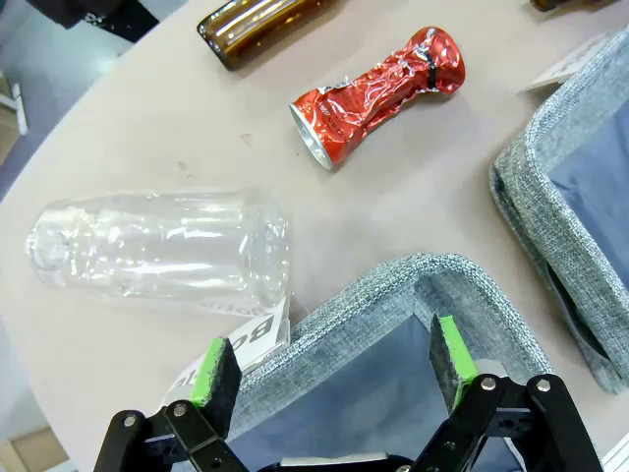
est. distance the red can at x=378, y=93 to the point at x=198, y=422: 20 centimetres
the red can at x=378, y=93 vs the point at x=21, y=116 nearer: the red can at x=378, y=93
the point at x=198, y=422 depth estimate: 9 centimetres
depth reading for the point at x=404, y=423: 23 centimetres
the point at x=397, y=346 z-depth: 23 centimetres
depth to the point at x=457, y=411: 8 centimetres
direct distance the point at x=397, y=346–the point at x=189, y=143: 23 centimetres
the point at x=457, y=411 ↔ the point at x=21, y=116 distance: 230 centimetres
